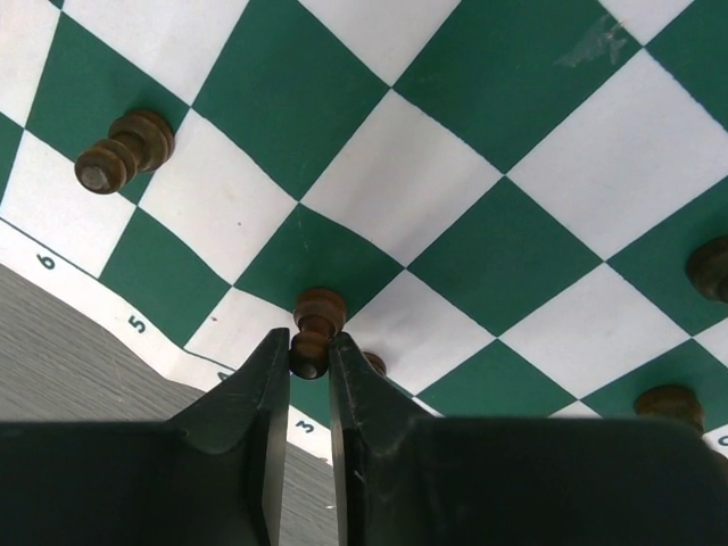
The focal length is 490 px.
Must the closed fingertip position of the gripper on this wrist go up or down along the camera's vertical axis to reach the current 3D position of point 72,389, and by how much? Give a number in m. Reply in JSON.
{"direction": "down", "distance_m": 0.030}

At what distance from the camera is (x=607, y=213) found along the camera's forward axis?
0.420 feet

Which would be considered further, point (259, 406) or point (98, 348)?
point (98, 348)

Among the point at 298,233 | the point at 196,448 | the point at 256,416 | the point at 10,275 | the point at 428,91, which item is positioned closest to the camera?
the point at 196,448

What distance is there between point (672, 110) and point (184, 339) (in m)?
0.152

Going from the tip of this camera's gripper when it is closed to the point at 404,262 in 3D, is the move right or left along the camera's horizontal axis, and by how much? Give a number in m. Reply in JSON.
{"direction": "right", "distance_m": 0.029}

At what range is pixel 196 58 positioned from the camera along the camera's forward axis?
116 mm

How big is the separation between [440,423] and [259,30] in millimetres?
105

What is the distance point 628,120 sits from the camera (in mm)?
115

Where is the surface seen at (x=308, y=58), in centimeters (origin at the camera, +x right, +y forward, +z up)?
(-1.3, 11.4, 5.0)

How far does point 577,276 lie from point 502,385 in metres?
0.045

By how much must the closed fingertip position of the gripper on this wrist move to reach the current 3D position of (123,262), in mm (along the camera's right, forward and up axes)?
(-61, 5, 23)

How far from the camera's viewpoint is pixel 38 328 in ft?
0.583

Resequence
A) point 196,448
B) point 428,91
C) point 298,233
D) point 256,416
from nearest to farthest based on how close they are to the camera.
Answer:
point 196,448 < point 256,416 < point 428,91 < point 298,233

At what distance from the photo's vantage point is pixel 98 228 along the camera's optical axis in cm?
14.7

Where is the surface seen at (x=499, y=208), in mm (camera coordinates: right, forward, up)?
(34, 130, 16)

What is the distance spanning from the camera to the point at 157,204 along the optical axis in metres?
0.140

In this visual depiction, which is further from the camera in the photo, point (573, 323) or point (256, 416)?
point (573, 323)

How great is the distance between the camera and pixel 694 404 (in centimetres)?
15.4

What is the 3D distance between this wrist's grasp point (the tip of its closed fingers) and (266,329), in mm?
20

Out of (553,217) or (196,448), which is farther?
(553,217)

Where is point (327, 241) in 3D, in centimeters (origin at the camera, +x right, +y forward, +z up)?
(-1.1, 14.0, 0.9)

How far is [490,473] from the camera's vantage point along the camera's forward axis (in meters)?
0.032

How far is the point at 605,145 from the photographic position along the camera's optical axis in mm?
119

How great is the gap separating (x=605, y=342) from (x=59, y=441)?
0.150 metres

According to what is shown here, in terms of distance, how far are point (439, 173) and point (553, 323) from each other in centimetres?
5.8

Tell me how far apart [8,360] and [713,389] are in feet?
0.835
